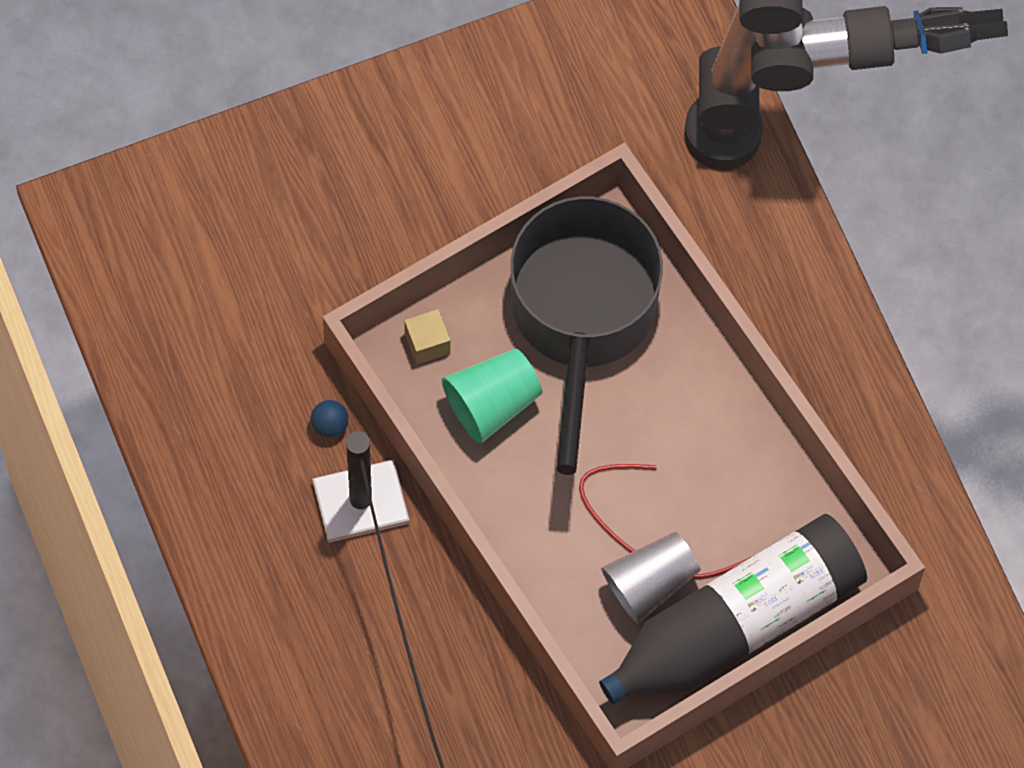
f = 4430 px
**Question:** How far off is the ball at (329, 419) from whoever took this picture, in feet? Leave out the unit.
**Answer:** 16.1

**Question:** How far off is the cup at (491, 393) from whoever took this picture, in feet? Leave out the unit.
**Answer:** 16.0

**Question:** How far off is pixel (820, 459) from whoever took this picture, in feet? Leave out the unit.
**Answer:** 16.1

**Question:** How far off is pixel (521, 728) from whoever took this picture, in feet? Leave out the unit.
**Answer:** 15.8

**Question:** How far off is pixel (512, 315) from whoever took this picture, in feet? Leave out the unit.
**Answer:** 16.4

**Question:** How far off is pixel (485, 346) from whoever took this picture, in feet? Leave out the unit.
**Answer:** 16.4

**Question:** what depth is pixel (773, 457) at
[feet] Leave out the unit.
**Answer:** 16.2

